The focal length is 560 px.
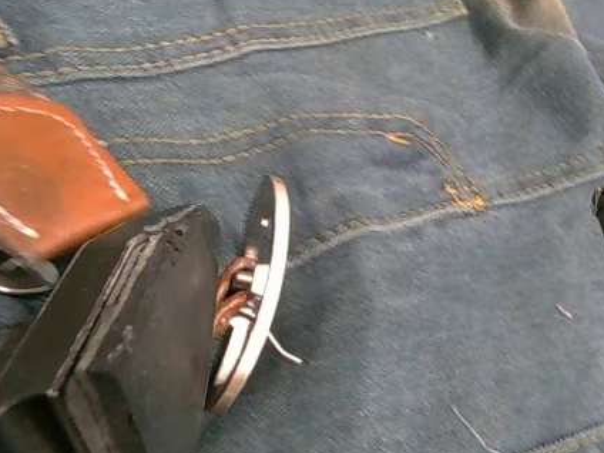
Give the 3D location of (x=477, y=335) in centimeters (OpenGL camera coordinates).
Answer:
(5.1, -3.2, -16.0)

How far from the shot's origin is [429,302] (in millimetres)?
157

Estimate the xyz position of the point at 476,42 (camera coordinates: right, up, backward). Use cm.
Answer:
(7.8, 8.3, -24.3)

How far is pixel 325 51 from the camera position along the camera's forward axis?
7.55 inches

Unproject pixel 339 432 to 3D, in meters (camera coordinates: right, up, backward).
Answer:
(0.009, -0.046, -0.128)

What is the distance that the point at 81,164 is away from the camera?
0.371 ft

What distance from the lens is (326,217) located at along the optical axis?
0.504 ft

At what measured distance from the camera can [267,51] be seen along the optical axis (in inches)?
6.97

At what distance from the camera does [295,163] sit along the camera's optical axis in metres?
0.16

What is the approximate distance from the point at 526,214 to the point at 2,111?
16.2 cm

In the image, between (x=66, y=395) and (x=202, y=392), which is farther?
(x=202, y=392)

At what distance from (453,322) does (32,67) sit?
126mm

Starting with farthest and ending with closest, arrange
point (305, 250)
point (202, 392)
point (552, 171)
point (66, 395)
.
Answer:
1. point (552, 171)
2. point (305, 250)
3. point (202, 392)
4. point (66, 395)

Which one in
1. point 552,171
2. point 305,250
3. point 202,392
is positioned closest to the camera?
point 202,392

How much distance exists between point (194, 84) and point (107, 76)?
0.02 m

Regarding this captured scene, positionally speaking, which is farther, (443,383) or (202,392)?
(443,383)

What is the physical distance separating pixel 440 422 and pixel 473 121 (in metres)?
0.12

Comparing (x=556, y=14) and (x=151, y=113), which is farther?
(x=556, y=14)

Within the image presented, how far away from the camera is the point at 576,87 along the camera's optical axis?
23.8 cm

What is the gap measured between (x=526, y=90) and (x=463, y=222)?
93 millimetres

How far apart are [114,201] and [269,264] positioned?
0.107 feet

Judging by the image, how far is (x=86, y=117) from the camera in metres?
0.14

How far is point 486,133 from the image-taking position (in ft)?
0.69
